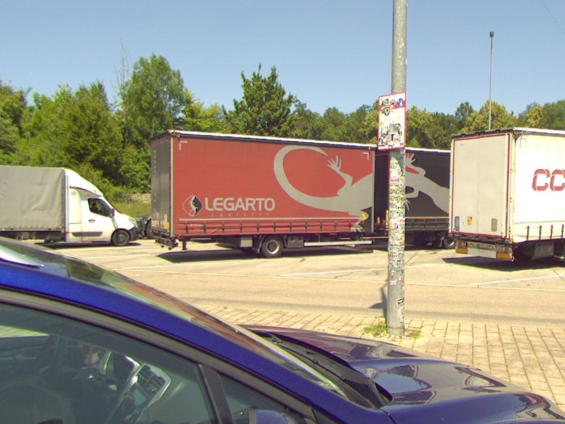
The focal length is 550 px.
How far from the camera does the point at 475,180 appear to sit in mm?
16471

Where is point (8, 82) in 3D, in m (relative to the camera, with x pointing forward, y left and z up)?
(50.93, 23.92, 10.88)

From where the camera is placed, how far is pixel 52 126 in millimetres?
42221

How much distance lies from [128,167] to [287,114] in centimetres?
1278

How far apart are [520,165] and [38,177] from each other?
17.8 meters

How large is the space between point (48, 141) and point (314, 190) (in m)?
26.9

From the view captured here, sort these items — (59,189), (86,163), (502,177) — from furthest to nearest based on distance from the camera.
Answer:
(86,163) → (59,189) → (502,177)

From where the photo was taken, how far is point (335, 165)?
66.4ft

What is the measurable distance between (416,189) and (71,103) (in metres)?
26.9

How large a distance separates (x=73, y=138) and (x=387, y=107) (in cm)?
3461

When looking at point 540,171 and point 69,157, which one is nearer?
point 540,171

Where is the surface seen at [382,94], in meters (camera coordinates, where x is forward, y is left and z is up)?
(6.62, -1.21, 1.35)

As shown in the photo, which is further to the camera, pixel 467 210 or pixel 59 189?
pixel 59 189

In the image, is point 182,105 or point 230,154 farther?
point 182,105

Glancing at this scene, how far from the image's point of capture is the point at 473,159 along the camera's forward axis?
54.5ft

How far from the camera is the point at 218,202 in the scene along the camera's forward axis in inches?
723

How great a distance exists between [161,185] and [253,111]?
2679 centimetres

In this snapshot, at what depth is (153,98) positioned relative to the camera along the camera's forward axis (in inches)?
1620

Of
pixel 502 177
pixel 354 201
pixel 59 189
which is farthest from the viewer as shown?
pixel 59 189

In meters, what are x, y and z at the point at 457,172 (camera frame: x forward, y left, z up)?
(17.20, -5.56, 1.19)

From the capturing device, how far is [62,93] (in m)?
45.7

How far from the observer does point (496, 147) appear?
1575cm

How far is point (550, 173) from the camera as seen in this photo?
1620 cm
